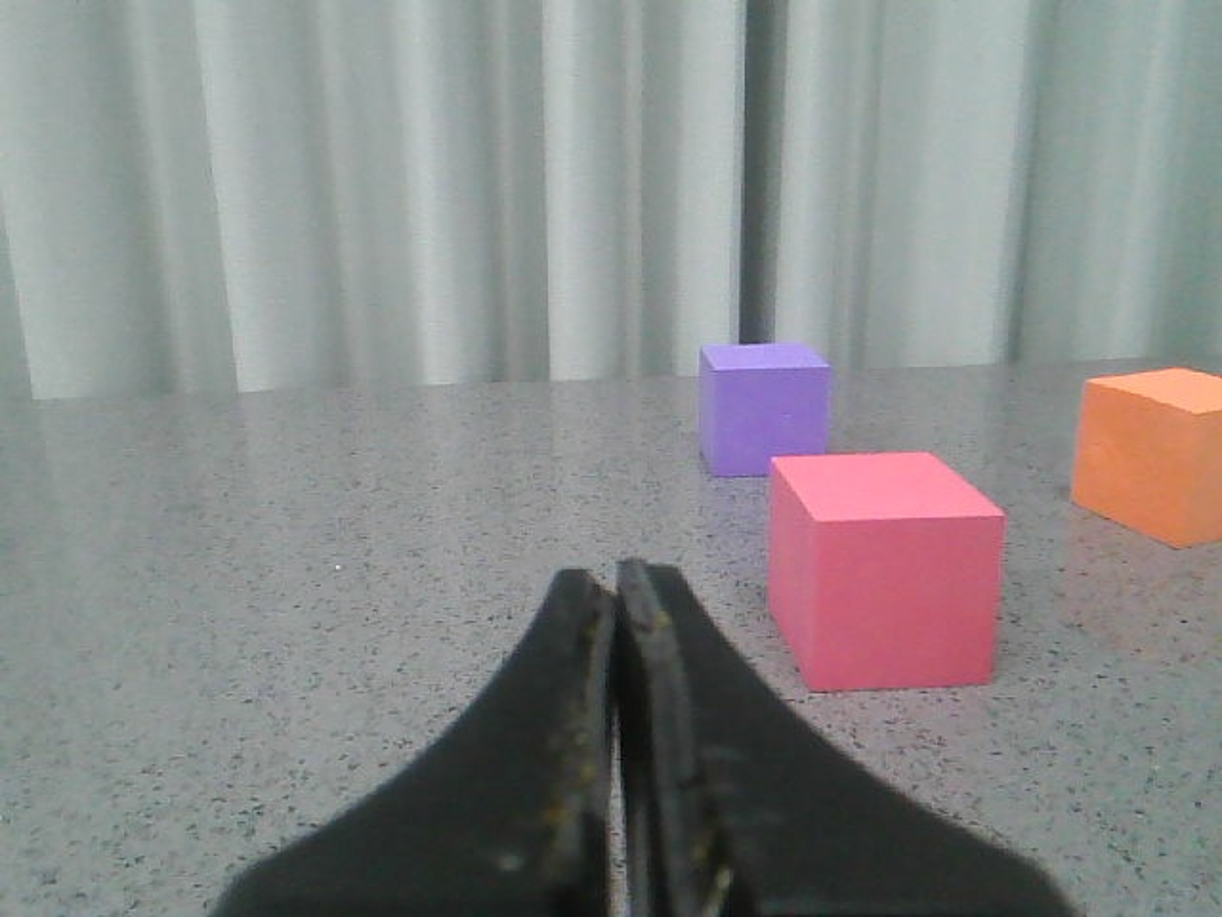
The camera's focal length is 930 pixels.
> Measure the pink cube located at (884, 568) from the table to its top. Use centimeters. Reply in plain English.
It's 6.1 cm tall.
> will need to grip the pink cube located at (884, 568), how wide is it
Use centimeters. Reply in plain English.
I'd say 8.2 cm.
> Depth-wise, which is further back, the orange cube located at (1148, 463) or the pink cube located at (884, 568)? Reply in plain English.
The orange cube.
